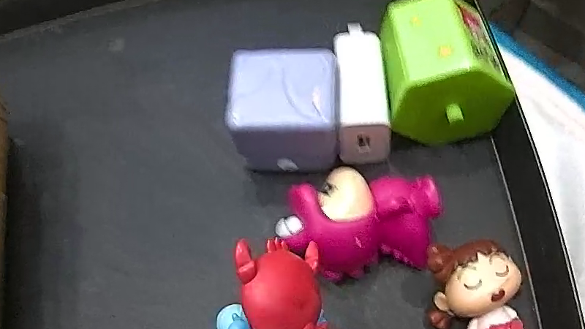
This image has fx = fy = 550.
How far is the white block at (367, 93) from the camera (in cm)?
22.9
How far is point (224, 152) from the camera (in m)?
0.25
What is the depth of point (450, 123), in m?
0.23
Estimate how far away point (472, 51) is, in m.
0.20
